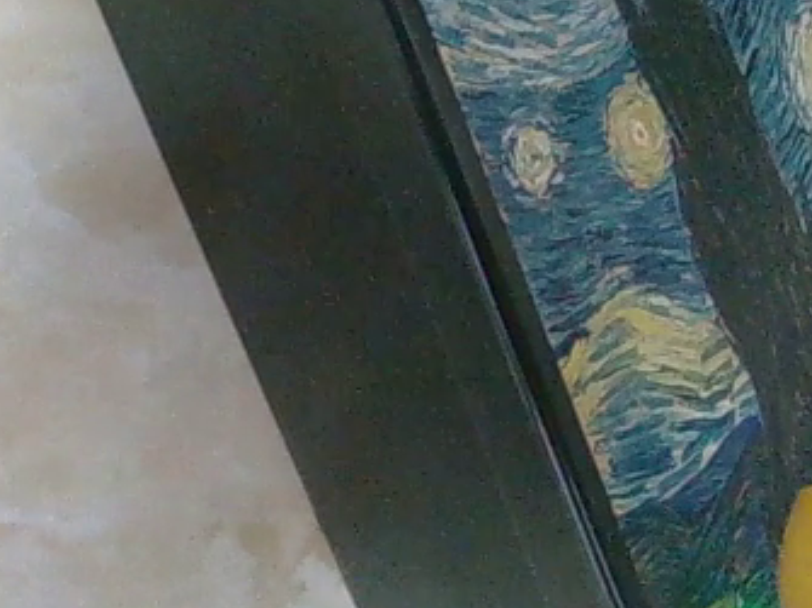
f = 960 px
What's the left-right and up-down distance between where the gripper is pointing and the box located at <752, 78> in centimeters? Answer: right: 7.0 cm, up: 2.1 cm
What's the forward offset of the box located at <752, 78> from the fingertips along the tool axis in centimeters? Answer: 7.3 cm
